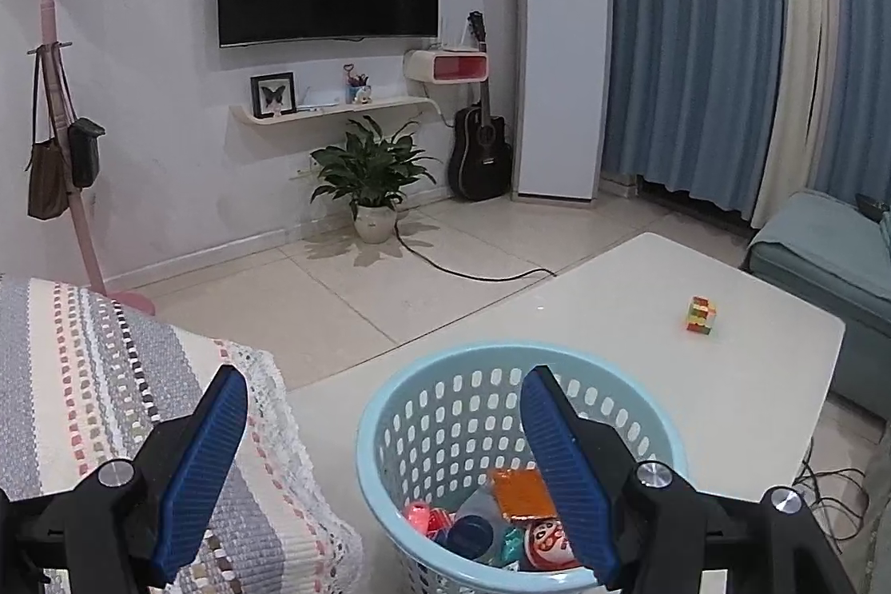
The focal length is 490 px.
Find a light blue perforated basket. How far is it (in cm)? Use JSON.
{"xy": [439, 427], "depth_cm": 46.3}
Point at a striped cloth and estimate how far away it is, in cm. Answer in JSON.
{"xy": [22, 384], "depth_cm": 27.1}
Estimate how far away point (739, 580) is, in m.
0.05
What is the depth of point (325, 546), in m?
0.24
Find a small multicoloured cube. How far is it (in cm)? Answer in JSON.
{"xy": [702, 311], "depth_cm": 85.0}
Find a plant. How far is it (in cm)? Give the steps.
Position in the image: (373, 167)
Edge pixels: (319, 170), (425, 154)
Span in the image = √((425 - 319)² + (170 - 154)²) = 107 px
True span ≈ 45.5 cm
Depth = focal length × true span / span in the image = 490 × 45.5 / 107 = 208.4 cm
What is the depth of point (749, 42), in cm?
171.7
